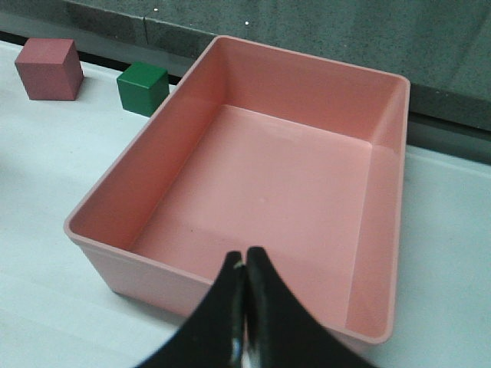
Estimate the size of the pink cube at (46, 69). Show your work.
True span ≈ 8.1 cm
Endpoints: (18, 69), (80, 69)
Span in pixels = 80 - 18 = 62 px
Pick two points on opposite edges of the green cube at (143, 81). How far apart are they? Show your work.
True span ≈ 6.6 cm
Endpoints: (135, 112), (148, 64)
Span in pixels = √((148 - 135)² + (112 - 64)²) = 50 px
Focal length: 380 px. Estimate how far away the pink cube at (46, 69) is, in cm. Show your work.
Depth = focal length · true span / span in pixels = 380 · 8.1 / 62 = 49.6 cm
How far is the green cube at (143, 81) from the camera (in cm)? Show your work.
Depth = focal length · true span / span in pixels = 380 · 6.6 / 50 = 50.2 cm
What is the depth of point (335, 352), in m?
0.064
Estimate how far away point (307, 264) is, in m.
0.382
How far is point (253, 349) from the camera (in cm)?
9.3
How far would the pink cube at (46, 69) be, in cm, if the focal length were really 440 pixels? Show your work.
Depth = focal length · true span / span in pixels = 440 · 8.1 / 62 = 57.5 cm
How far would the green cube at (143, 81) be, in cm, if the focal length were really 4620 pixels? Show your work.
Depth = focal length · true span / span in pixels = 4620 · 6.6 / 50 = 609.8 cm
